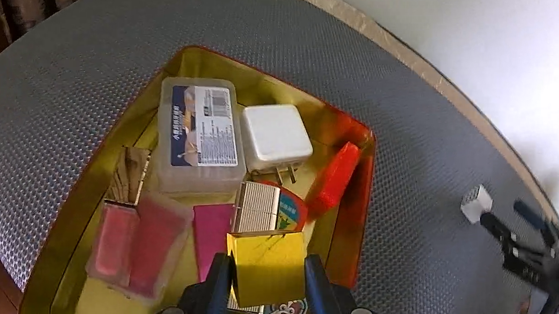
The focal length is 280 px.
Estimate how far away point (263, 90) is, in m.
0.224
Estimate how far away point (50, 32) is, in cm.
23.7
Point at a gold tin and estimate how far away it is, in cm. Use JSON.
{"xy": [55, 268], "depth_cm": 13.9}
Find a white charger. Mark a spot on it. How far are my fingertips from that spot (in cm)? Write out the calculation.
Where the fingertips would meet: pixel (268, 256), depth: about 13.1 cm
White charger: pixel (276, 137), depth: about 20.9 cm
Forward = object depth - fingertip depth = 20.9 - 13.1 = 7.8 cm
Right of the fingertips: about 0.6 cm
Down from the fingertips: about -6.8 cm
Total distance = sqrt(forward^2 + right^2 + down^2) = sqrt(7.8^2 + 0.6^2 + (-6.8)^2) = 10.4 cm
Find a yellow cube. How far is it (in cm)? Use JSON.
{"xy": [267, 268], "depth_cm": 10.9}
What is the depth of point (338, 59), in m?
0.334
